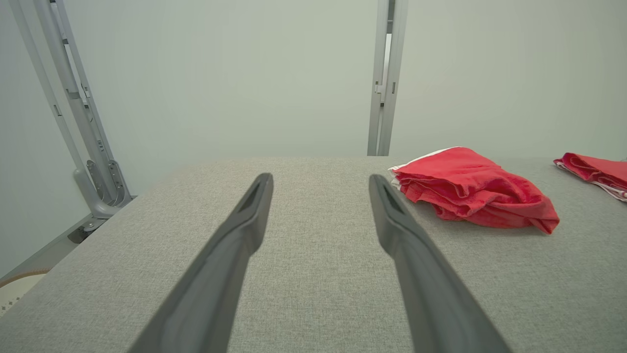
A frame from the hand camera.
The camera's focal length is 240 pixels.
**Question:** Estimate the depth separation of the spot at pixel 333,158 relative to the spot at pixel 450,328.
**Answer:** I'd say 18.7 inches.

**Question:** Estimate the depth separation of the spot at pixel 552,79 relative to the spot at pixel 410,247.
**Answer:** I'd say 26.0 inches.

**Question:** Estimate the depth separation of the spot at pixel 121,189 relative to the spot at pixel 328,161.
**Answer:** I'd say 18.2 inches.

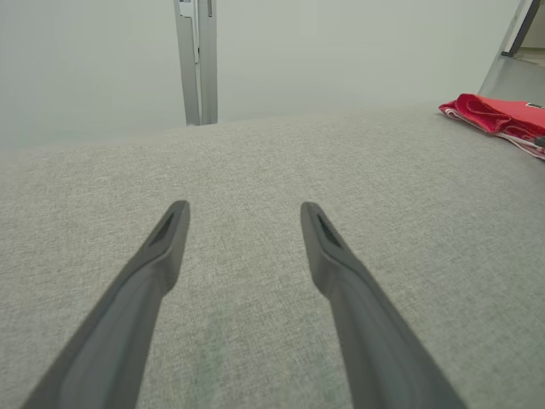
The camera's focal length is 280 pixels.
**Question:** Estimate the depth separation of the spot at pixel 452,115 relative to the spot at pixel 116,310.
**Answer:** I'd say 14.5 inches.

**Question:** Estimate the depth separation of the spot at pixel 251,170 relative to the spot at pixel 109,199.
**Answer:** I'd say 2.0 inches.

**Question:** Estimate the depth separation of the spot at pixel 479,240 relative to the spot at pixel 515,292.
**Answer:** I'd say 1.2 inches.

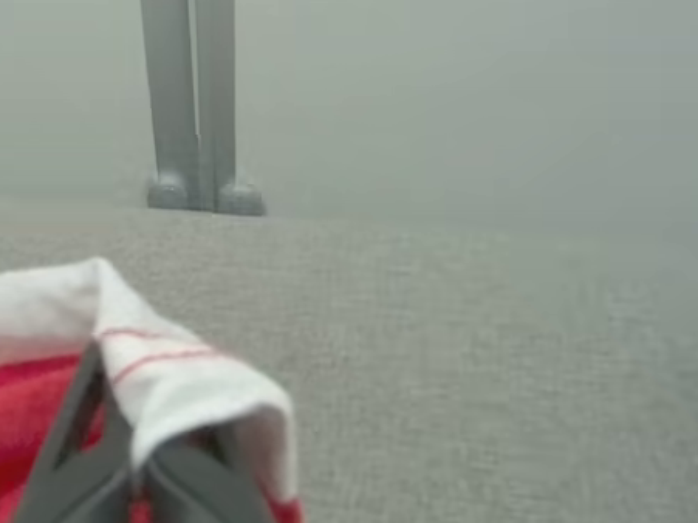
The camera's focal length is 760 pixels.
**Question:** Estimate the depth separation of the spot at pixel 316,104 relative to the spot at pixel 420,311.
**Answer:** I'd say 13.0 inches.

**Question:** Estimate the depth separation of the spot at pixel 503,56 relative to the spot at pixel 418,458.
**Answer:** I'd say 14.6 inches.

